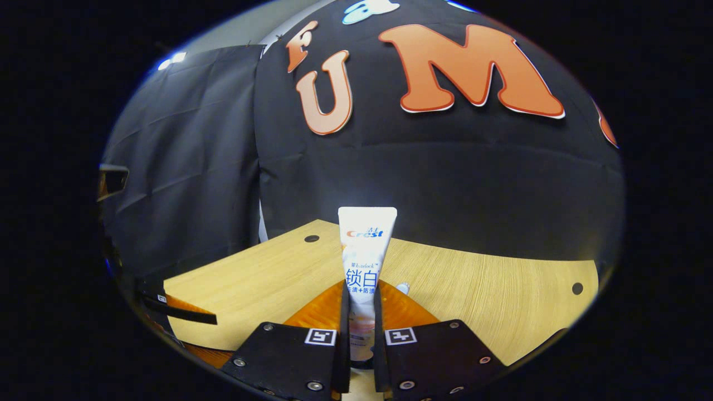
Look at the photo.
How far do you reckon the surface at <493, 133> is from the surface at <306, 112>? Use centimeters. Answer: 67.2 cm
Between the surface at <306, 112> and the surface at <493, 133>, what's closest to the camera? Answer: the surface at <493, 133>
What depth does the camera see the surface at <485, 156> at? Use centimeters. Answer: 32.2 cm
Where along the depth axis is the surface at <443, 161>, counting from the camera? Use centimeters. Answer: 39.8 cm
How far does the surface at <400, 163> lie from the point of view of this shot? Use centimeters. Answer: 47.6 cm
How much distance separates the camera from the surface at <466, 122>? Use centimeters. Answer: 31.6 cm
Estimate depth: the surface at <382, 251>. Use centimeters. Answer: 12.9 cm
